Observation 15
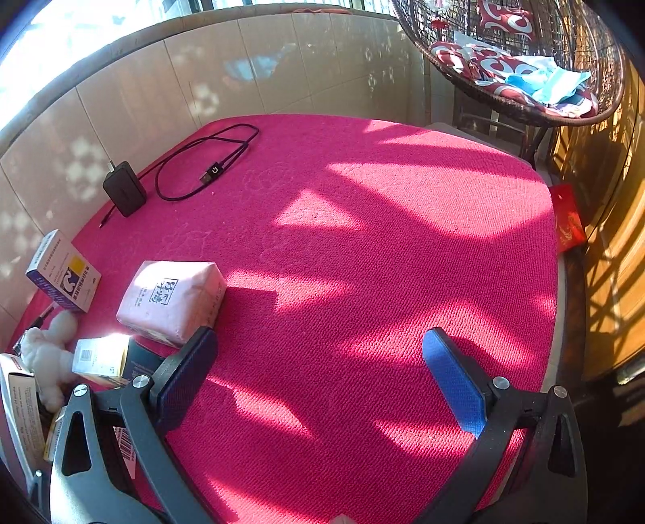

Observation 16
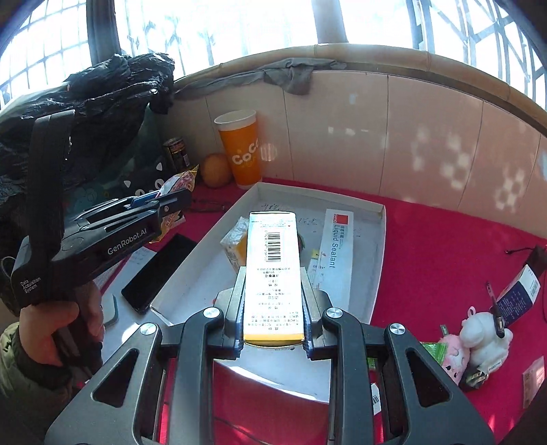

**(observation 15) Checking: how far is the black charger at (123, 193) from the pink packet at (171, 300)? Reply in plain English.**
~24.0 centimeters

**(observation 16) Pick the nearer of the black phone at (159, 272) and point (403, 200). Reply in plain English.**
It's the black phone at (159, 272).

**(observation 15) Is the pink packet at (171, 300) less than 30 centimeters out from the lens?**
Yes

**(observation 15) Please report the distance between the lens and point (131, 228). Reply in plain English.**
Looks like 24.0 centimeters.

